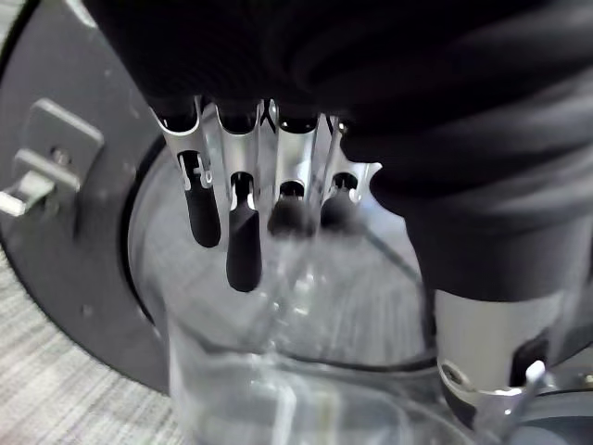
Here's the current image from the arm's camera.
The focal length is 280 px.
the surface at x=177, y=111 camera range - 10.4cm
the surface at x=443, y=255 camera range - 7.1cm
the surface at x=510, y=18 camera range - 4.1cm
